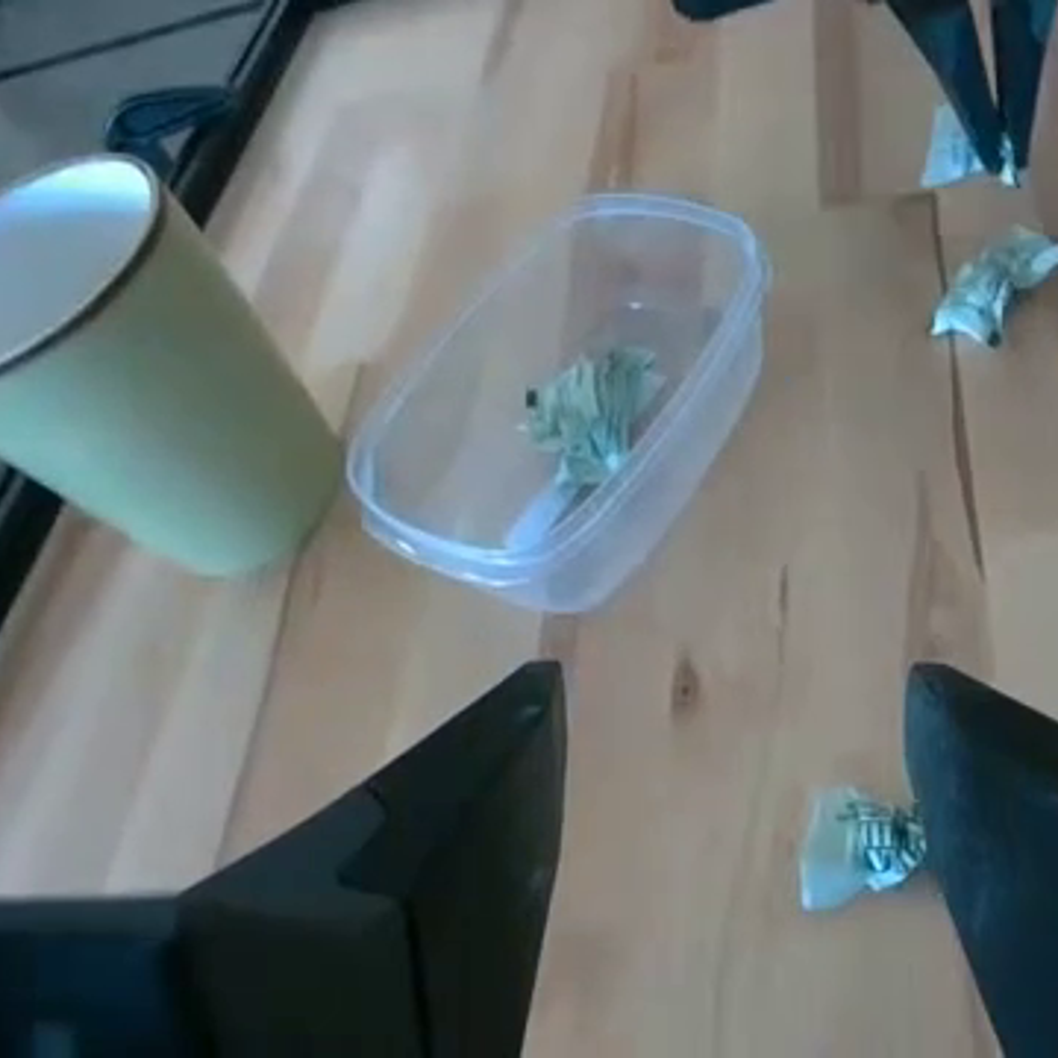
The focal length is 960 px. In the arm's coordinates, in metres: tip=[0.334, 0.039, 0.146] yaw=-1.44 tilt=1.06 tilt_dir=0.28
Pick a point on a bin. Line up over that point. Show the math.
Bin: pixel (583, 324)
Going straight down, the gripper lands at: (861, 1003)
Gap right in the image ≈ -0.068 m
Gap up in the image ≈ 0.236 m
Image right, in the arm's axes = (cos(yaw), sin(yaw)) = (cos(-1.44), sin(-1.44)) = (0.130, -0.991)
Image up, in the arm's axes = (-sin(yaw), cos(yaw)) = (0.991, 0.130)
Move = gap right · image right + gap up · image up = -0.068 · (0.130, -0.991) + 0.236 · (0.991, 0.130) = (0.225, 0.098) m
Target = tip + move = (0.334, 0.039) + (0.225, 0.098) = (0.559, 0.137) m
Distance to move = √(0.225² + 0.098²) = 0.245 m
Lined up to begin with (within 0.02 m)? 0.245 ≥ 0.02, so no
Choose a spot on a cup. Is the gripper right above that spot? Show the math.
Cup: pixel (89, 371)
Going straight down, the gripper lands at: (861, 1003)
Gap right in the image ≈ -0.178 m
Gap up in the image ≈ 0.145 m
Image right, in the arm's axes = (cos(yaw), sin(yaw)) = (cos(-1.44), sin(-1.44)) = (0.130, -0.991)
Image up, in the arm's axes = (-sin(yaw), cos(yaw)) = (0.991, 0.130)
Move = gap right · image right + gap up · image up = -0.178 · (0.130, -0.991) + 0.145 · (0.991, 0.130) = (0.121, 0.195) m
Target = tip + move = (0.334, 0.039) + (0.121, 0.195) = (0.455, 0.234) m
Distance to move = √(0.121² + 0.195²) = 0.229 m
Lined up (within 0.02 m)? 0.229 ≥ 0.02, so no
